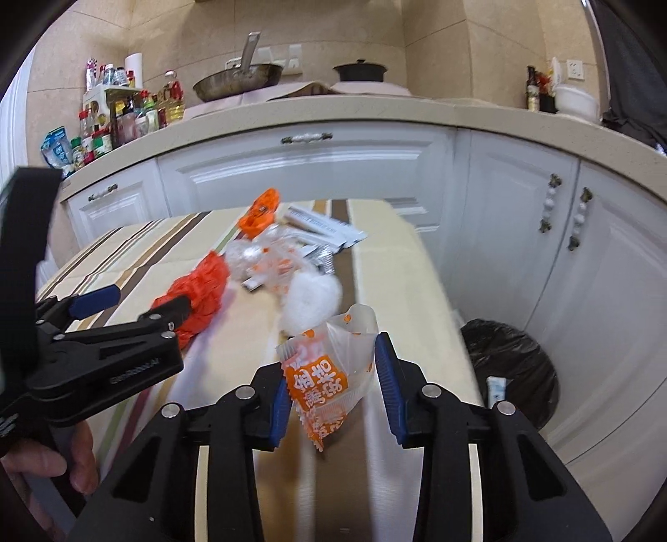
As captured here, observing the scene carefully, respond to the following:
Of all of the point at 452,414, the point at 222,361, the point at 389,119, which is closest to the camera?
the point at 452,414

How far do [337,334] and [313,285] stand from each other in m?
0.074

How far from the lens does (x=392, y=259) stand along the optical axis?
0.923 ft

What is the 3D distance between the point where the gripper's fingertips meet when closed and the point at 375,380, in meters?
0.046

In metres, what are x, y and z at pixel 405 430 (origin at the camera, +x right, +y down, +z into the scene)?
(0.020, 0.045, 0.065)

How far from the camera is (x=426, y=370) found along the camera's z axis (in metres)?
0.159

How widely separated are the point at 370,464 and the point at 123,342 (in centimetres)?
13.7

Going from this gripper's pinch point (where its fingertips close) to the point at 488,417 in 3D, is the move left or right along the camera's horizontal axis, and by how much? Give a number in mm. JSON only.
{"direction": "right", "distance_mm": 50}

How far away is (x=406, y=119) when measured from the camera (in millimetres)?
539

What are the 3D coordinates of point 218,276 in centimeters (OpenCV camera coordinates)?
(-10.3, -0.3, 20.5)

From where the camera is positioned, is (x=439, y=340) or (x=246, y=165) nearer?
(x=439, y=340)

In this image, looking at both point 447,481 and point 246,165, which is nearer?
point 447,481

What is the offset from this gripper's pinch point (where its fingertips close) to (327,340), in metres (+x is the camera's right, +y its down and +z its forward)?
(-0.005, -0.009, -0.013)

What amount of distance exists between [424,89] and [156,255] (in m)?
1.125

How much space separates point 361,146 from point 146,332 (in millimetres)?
623

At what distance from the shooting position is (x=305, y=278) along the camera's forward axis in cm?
19.0

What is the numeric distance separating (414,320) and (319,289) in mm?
81

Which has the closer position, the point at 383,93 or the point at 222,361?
the point at 222,361

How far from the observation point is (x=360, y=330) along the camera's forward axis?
0.129 meters

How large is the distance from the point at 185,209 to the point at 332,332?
25.65 inches

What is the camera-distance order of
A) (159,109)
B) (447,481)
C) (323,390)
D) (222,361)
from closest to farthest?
(447,481)
(323,390)
(222,361)
(159,109)

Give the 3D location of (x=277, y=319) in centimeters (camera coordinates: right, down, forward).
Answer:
(-5.1, 3.3, 21.1)

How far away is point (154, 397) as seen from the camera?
14.0 centimetres

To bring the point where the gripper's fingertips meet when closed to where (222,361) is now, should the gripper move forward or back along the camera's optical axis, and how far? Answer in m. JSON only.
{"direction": "forward", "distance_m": 0.044}

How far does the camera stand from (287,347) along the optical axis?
0.370ft

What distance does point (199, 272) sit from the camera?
195 millimetres

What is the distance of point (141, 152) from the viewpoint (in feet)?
1.455
